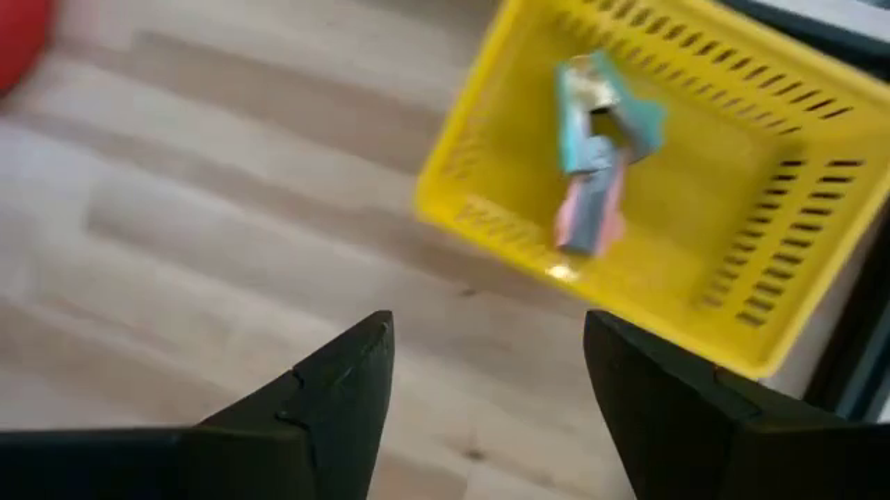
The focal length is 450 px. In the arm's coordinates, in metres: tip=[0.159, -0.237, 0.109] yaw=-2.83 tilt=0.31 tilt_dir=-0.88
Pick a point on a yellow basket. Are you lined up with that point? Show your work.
Yellow basket: pixel (654, 181)
Where the gripper would land: (501, 269)
Error right in the picture ≈ 0.073 m
Error up in the picture ≈ 0.045 m
Picture right, in the arm's axes = (cos(yaw), sin(yaw)) = (cos(-2.83), sin(-2.83)) = (-0.952, -0.307)
Picture up, in the arm's axes = (-sin(yaw), cos(yaw)) = (0.307, -0.952)
Move = error right × picture right + error up × picture up = 0.073 × (-0.952, -0.307) + 0.045 × (0.307, -0.952) = (-0.056, -0.065) m
New position = tip + move = (0.159, -0.237) + (-0.056, -0.065) = (0.103, -0.302) m
Distance to move = √((-0.056)² + (-0.065)²) = 0.086 m
Lined up (within 0.02 m)? 0.086 ≥ 0.02, so no
